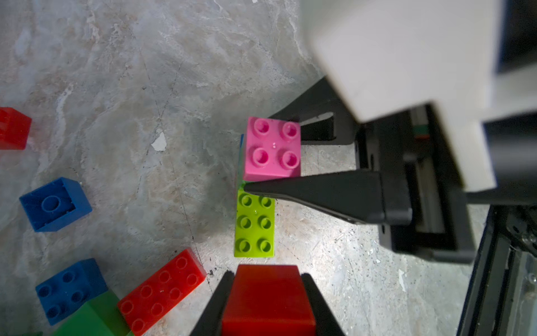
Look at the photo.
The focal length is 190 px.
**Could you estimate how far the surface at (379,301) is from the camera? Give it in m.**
The camera is 0.211 m from the surface at (379,301).

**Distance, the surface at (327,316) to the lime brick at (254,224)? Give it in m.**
It's about 0.081 m.

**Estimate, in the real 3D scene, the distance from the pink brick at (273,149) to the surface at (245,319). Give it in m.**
Best guess: 0.075 m.

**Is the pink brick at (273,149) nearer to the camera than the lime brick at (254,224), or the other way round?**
The nearer one is the pink brick.

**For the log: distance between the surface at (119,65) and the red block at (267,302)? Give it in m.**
Around 0.279 m.

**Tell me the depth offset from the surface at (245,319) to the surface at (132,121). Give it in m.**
By about 0.142 m.

